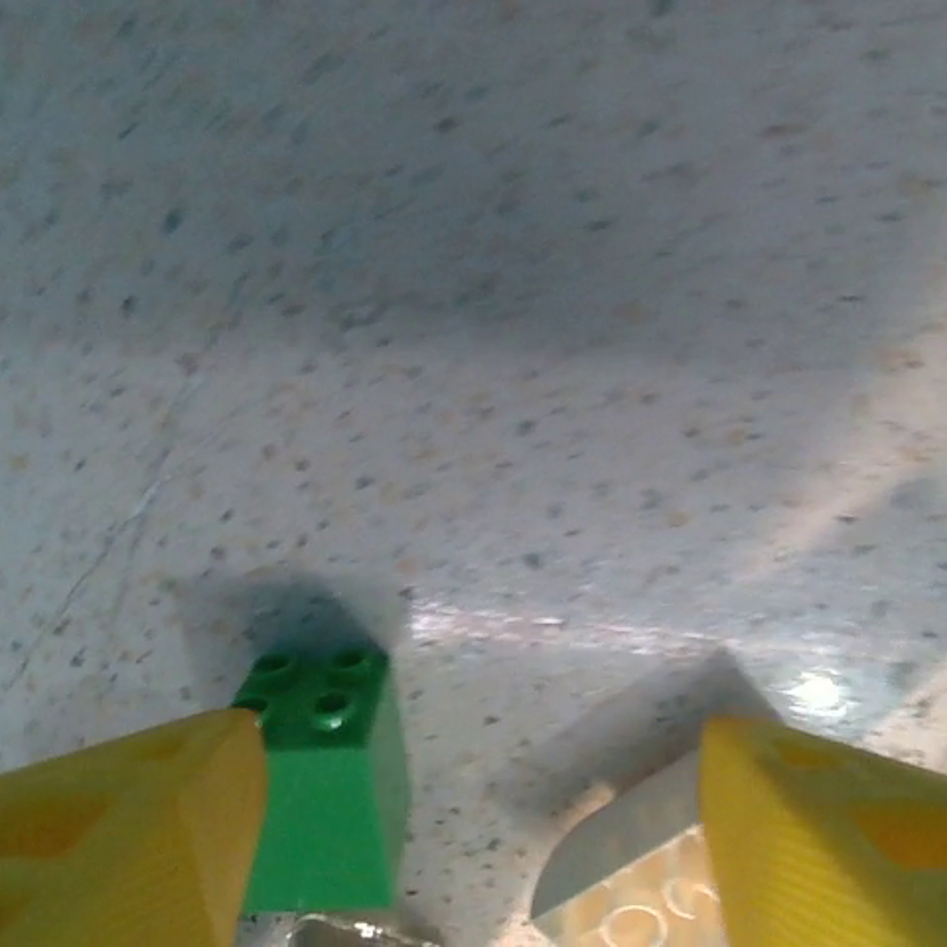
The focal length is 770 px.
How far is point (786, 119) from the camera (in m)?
0.132
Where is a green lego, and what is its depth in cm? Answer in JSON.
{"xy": [326, 760], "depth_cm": 14.0}
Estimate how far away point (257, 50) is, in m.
0.133
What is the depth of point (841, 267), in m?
0.139
